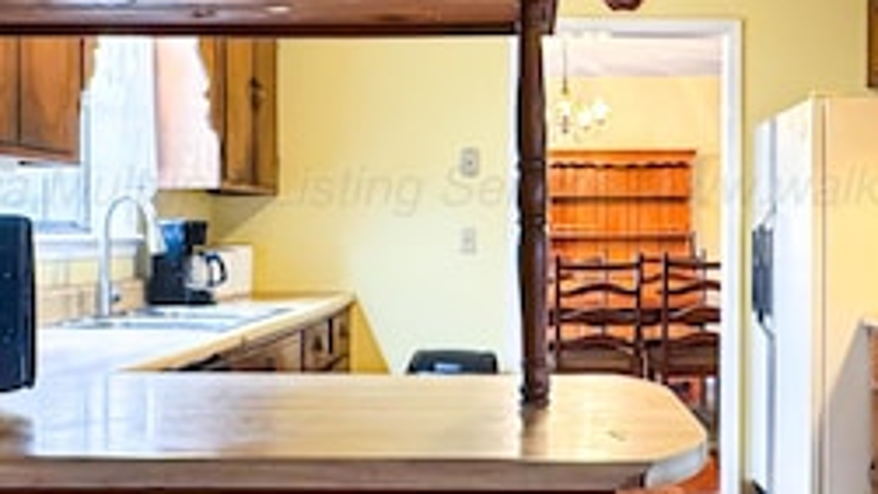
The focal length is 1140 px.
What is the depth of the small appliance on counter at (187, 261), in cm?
371.9
